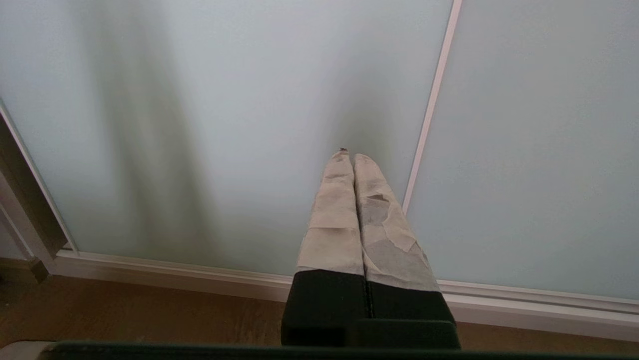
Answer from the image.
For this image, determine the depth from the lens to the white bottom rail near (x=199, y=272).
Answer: 85.7 cm
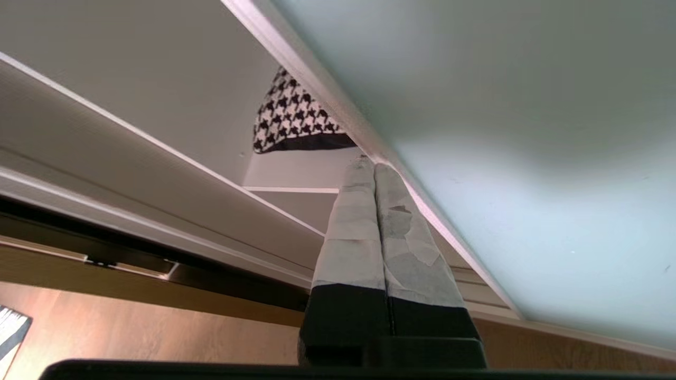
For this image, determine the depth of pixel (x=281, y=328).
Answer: 107.0 cm
